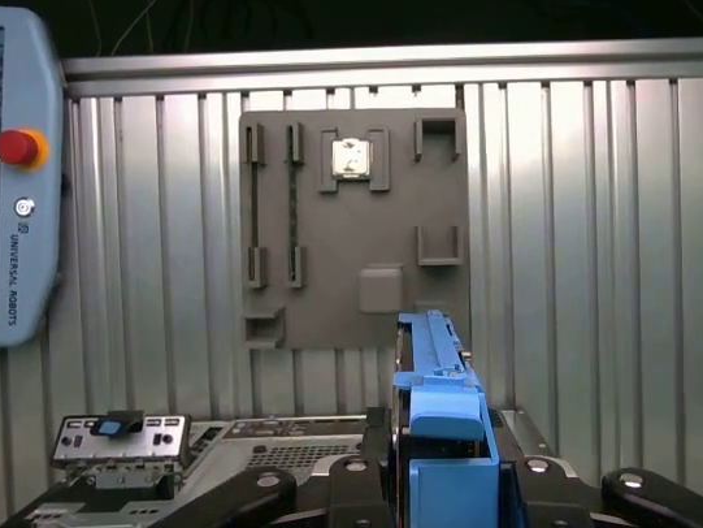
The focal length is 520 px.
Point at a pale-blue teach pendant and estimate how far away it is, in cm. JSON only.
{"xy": [17, 228], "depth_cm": 44.2}
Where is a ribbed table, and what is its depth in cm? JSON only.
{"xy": [636, 241], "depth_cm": 47.8}
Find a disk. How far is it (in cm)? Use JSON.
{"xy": [437, 363], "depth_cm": 17.1}
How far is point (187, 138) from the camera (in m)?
0.477
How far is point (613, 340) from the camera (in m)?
0.480
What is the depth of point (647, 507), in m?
0.099
